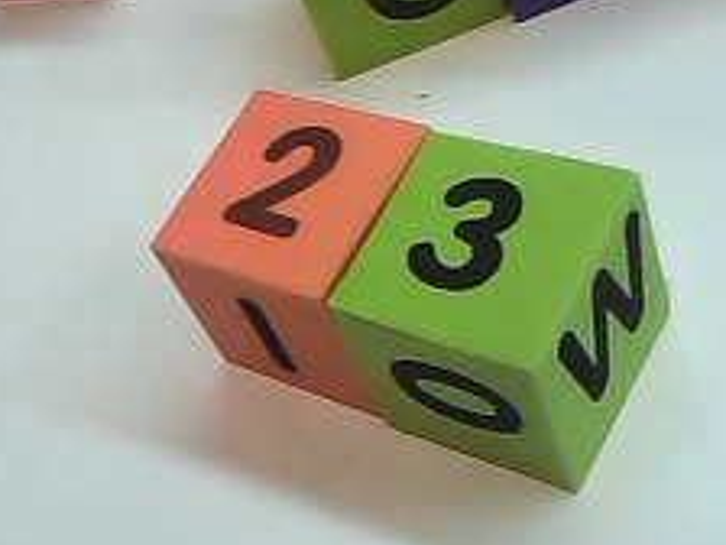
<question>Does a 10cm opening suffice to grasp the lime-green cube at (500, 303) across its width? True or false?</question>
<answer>True</answer>
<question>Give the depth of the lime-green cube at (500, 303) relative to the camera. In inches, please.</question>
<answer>11.6in</answer>
